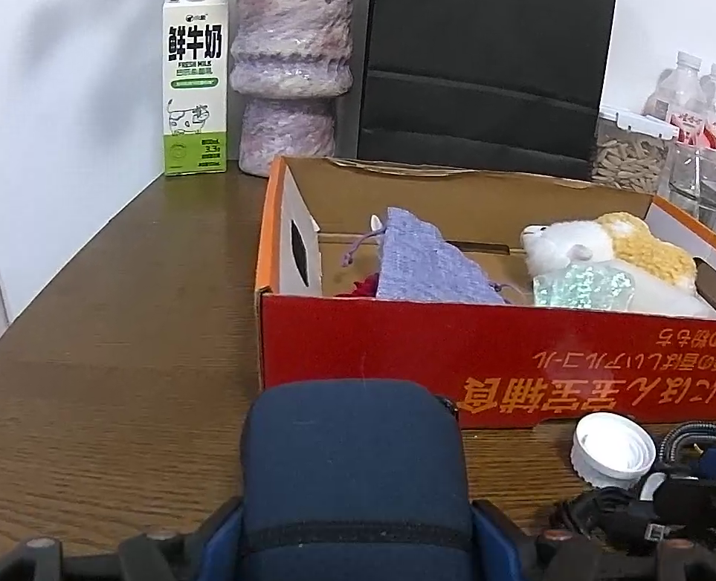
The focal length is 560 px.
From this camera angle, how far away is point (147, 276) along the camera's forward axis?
38.0 centimetres

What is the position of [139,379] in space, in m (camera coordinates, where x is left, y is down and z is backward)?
(0.116, 0.044, -0.275)

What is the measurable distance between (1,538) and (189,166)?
499mm

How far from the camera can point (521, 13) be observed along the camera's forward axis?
0.515 metres

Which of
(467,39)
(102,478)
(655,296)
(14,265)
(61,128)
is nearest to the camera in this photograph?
(102,478)

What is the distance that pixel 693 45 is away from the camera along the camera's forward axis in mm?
606

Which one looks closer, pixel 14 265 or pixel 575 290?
pixel 575 290

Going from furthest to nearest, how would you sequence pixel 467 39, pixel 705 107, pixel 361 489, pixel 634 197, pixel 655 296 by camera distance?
pixel 705 107, pixel 467 39, pixel 634 197, pixel 655 296, pixel 361 489

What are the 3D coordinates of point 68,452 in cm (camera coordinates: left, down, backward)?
(13.4, 7.0, -22.2)

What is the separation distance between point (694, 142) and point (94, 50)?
0.784m

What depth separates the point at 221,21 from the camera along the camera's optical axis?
0.544 m

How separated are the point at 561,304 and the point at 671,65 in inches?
22.11

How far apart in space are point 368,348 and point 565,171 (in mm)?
458

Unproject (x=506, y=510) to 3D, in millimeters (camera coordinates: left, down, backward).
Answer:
(-62, 90, -211)

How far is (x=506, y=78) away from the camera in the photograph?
21.62 inches

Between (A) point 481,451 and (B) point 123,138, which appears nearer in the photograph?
(A) point 481,451

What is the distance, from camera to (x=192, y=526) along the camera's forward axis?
194 millimetres

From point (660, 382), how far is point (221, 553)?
0.231 metres

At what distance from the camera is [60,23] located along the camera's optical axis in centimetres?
61.3

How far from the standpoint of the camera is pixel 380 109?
56.6 centimetres

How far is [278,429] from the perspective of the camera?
0.150m

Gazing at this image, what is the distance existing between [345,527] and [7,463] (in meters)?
0.186

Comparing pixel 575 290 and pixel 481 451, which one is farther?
pixel 575 290
